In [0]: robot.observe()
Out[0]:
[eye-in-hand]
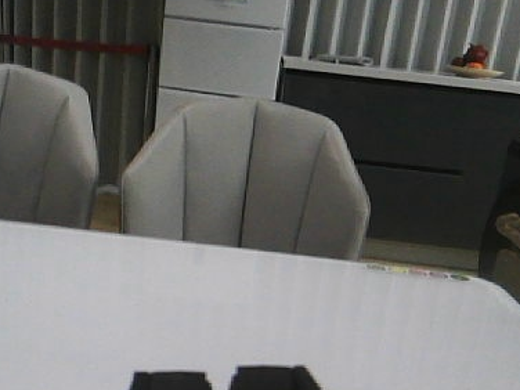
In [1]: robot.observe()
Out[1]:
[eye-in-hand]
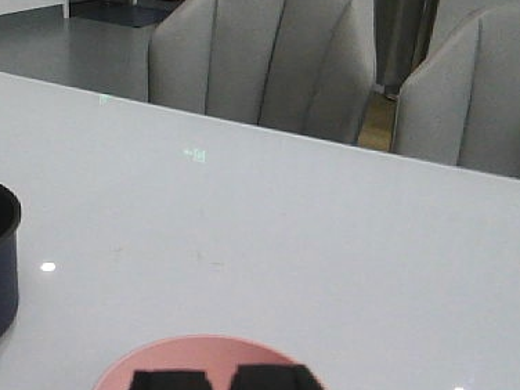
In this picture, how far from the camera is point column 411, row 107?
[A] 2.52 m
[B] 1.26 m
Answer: [B] 1.26 m
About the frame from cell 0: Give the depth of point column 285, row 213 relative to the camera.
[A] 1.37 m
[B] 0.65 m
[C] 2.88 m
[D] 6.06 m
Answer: [A] 1.37 m
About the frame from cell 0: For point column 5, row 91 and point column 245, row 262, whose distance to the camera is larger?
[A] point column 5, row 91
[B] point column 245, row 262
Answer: [A] point column 5, row 91
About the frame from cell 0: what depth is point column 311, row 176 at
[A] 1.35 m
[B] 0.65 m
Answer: [A] 1.35 m
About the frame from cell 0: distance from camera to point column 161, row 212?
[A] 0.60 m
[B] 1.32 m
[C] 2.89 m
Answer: [B] 1.32 m
